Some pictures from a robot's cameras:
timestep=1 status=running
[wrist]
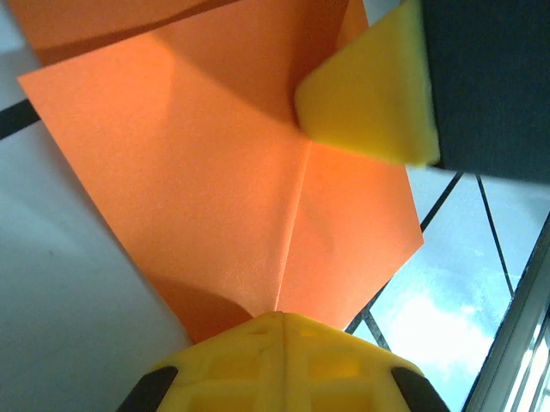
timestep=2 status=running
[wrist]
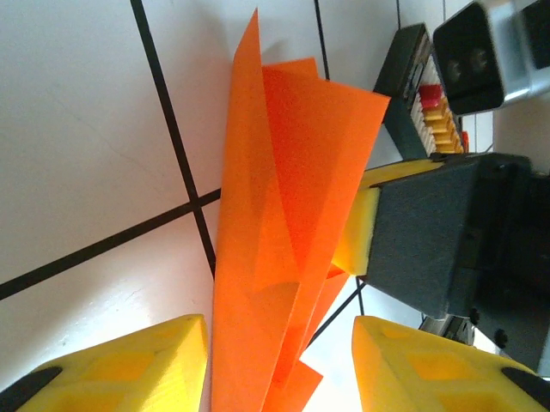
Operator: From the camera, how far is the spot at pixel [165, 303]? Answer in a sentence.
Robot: The camera is 12.3 centimetres from the spot at pixel [165, 303].
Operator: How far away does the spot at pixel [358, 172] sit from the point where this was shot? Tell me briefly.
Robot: Approximately 10.2 centimetres.
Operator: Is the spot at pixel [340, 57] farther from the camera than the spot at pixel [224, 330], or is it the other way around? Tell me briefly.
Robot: The spot at pixel [340, 57].
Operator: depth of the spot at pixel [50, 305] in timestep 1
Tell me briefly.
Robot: 6.3 centimetres, roughly.
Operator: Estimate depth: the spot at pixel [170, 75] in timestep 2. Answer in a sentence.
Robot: The spot at pixel [170, 75] in timestep 2 sits about 11.8 centimetres away.
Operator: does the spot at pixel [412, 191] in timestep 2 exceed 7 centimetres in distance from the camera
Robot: Yes.
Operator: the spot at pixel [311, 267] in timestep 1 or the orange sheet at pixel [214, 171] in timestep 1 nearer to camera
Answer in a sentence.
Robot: The orange sheet at pixel [214, 171] in timestep 1 is nearer.
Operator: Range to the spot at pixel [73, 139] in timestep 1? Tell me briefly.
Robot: 6.4 centimetres, roughly.
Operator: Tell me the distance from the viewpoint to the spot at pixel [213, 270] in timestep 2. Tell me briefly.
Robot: Roughly 13.7 centimetres.
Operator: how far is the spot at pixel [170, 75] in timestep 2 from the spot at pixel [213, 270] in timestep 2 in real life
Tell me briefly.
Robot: Somewhere around 7.5 centimetres.
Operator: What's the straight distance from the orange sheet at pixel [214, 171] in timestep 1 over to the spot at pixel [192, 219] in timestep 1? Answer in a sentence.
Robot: I get 1.3 centimetres.
